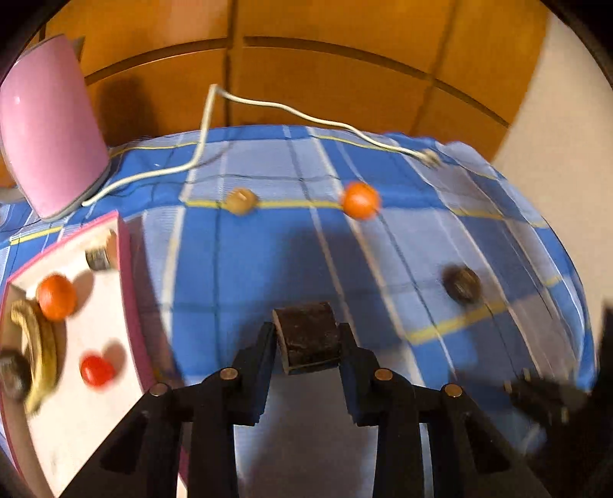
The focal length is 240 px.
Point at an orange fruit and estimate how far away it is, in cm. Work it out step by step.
Pixel: (360, 203)
Opposite edges: (343, 195), (380, 207)
Apparent size = √((380 − 343)² + (207 − 195)²) = 39 px
Actual size ≈ 3.9 cm
Depth = focal length × actual size / apparent size = 240 × 3.9 / 39 = 24.0 cm
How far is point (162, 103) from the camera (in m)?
0.268
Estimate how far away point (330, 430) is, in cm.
12.0
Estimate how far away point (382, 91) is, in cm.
33.8
